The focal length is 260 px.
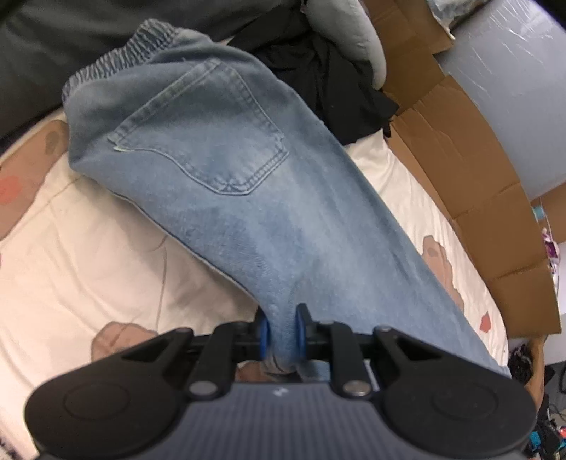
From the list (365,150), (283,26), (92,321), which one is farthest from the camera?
(365,150)

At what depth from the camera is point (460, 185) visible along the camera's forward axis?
1.721 feet

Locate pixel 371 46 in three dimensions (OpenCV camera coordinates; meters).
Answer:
(0.143, -0.317, 0.307)

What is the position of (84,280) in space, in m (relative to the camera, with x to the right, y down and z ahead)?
(-0.180, 0.031, 0.187)

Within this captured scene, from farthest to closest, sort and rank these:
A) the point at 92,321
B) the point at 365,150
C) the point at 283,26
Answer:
the point at 365,150
the point at 283,26
the point at 92,321

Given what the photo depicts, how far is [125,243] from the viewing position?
21.4cm

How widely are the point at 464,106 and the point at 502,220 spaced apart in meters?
0.289

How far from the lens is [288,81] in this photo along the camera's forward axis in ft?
1.050

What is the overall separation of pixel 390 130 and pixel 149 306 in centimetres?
57.7

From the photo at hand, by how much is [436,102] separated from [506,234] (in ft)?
1.206

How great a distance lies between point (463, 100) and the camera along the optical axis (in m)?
0.416

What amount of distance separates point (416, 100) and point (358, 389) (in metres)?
0.676

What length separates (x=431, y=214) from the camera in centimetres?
47.6

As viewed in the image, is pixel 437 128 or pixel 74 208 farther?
pixel 437 128

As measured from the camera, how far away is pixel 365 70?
0.328m

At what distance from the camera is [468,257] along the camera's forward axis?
1.888 feet

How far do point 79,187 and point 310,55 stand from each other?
0.357 meters

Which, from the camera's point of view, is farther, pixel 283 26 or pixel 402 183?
pixel 402 183

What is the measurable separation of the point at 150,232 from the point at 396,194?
15.90 inches

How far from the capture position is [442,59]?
1.385 ft

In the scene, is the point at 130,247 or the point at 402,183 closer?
the point at 130,247

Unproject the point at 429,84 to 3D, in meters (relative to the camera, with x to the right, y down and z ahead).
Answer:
(0.356, -0.390, 0.463)

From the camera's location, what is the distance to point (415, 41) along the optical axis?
1.362 feet
